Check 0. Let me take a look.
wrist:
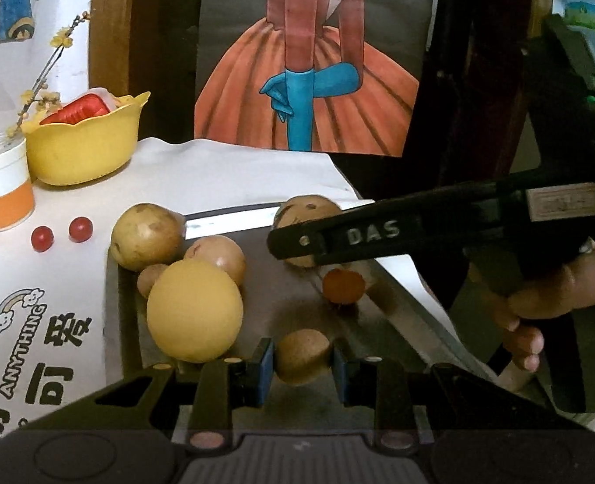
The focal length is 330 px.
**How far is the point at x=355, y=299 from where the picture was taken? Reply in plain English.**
Along the camera's viewing axis, the point at x=355, y=299 is 219 millimeters out.

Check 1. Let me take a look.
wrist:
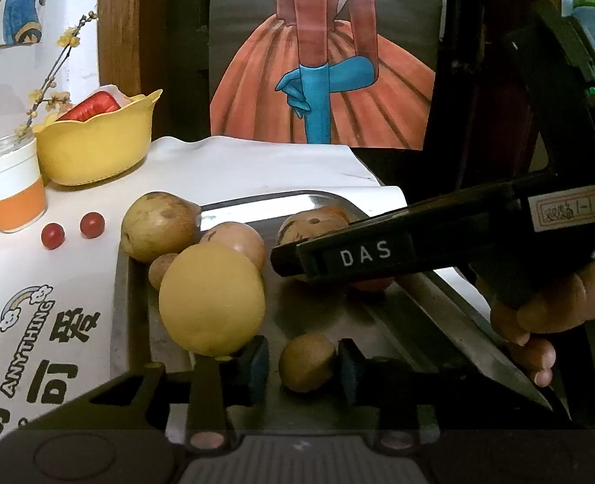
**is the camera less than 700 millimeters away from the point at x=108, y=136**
Yes

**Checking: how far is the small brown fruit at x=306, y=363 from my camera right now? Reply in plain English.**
The distance from the camera to the small brown fruit at x=306, y=363 is 138 millimeters.

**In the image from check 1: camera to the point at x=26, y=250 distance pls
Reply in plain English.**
The estimated depth of the point at x=26, y=250 from the camera is 243 millimeters.

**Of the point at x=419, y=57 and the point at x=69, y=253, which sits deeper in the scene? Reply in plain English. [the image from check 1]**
In terms of distance to the camera, between the point at x=419, y=57 and the point at x=69, y=253 the larger belongs to the point at x=419, y=57.

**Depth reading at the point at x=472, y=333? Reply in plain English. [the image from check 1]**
Relative to the camera, the point at x=472, y=333 sits at a depth of 165 millimeters.

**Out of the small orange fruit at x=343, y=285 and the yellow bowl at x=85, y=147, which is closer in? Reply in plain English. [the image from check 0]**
Between the small orange fruit at x=343, y=285 and the yellow bowl at x=85, y=147, the lens is nearest to the small orange fruit.

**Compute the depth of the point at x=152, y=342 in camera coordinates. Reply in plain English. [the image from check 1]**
The z-distance from the camera to the point at x=152, y=342 is 167 millimeters.

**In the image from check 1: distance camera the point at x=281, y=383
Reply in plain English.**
The point at x=281, y=383 sits 152 millimeters from the camera.

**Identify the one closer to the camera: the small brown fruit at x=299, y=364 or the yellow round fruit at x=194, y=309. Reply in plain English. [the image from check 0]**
Between the yellow round fruit at x=194, y=309 and the small brown fruit at x=299, y=364, the nearer to the camera turns out to be the small brown fruit.

